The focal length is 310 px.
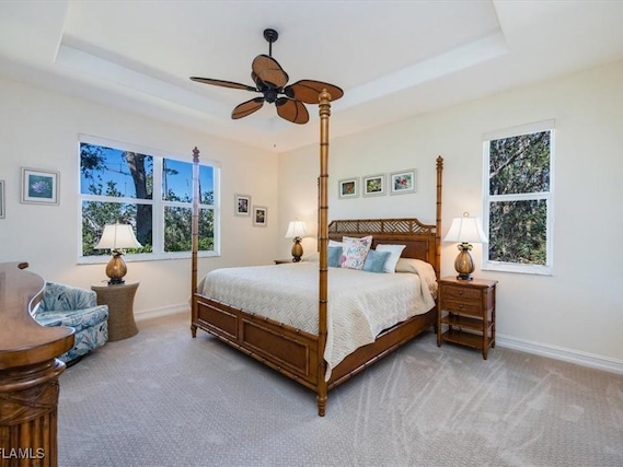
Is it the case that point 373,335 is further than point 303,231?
No

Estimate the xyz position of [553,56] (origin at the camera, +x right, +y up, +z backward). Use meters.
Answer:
(2.19, 1.60, -2.72)

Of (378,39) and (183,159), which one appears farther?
(183,159)

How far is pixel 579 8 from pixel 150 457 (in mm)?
4082

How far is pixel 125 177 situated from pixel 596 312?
5.72 metres

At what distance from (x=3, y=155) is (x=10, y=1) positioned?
1763 millimetres

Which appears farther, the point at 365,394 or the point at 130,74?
the point at 130,74

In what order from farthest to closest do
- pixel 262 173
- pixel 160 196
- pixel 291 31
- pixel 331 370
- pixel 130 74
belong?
pixel 262 173, pixel 160 196, pixel 130 74, pixel 291 31, pixel 331 370

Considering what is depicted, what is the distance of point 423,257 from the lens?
3.94 metres

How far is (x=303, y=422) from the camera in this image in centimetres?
208

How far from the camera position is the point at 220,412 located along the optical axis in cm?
219

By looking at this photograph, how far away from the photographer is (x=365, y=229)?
464 cm

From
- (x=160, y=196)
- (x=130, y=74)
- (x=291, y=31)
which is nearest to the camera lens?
(x=291, y=31)

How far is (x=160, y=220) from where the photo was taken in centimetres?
465

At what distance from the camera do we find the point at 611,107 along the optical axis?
9.13ft

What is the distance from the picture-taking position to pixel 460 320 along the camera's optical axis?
3429 millimetres

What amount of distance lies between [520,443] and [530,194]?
2.52 metres

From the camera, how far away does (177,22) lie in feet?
8.97

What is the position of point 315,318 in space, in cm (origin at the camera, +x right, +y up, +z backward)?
(4, -64, -232)

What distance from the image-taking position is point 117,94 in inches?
145

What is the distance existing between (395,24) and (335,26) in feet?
1.75

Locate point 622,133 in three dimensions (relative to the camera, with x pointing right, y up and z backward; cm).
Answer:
(284, 91, -273)

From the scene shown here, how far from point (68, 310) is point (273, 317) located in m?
2.22
